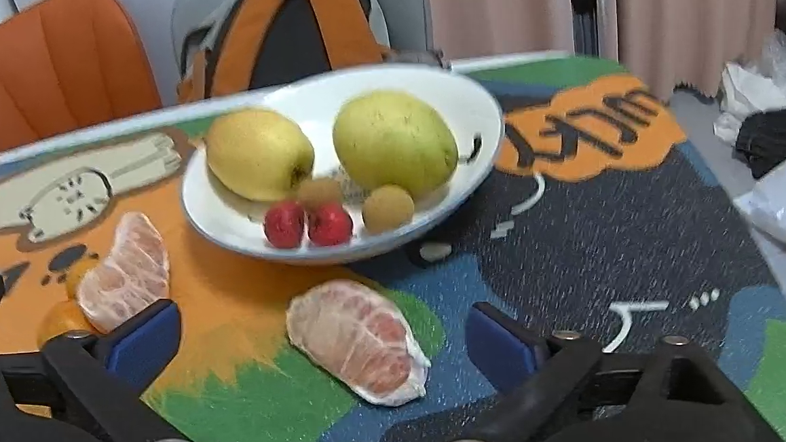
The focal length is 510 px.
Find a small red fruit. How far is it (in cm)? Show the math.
Location: (331, 225)
Endpoints: (308, 224), (352, 224)
Apparent size = 352 - 308 = 44 px
Actual size: about 2.5 cm
Depth = focal length * actual size / apparent size = 510 * 2.5 / 44 = 29.0 cm
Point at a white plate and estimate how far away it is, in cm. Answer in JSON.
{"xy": [222, 216], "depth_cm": 31.6}
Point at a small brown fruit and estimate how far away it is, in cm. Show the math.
Location: (387, 210)
Endpoints: (362, 214), (413, 201)
Apparent size = sqrt((413 - 362)^2 + (214 - 201)^2) = 53 px
Actual size: about 2.9 cm
Depth = focal length * actual size / apparent size = 510 * 2.9 / 53 = 27.9 cm
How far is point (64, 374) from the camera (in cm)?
7.2
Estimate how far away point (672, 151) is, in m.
0.277
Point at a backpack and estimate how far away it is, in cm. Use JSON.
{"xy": [290, 29], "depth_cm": 72.8}
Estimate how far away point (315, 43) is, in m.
0.705
